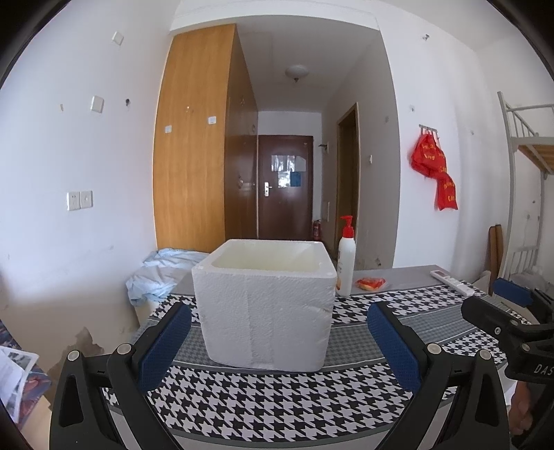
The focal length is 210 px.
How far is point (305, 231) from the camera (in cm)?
411.9
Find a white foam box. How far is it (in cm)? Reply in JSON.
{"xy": [264, 304], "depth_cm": 24.9}
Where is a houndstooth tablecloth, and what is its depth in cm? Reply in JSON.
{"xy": [293, 398], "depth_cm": 22.8}
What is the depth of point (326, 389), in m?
0.241
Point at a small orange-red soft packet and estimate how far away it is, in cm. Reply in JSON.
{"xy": [370, 283], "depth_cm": 53.1}
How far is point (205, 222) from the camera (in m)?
1.497
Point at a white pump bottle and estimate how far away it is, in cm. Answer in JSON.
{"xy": [347, 257], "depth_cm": 48.7}
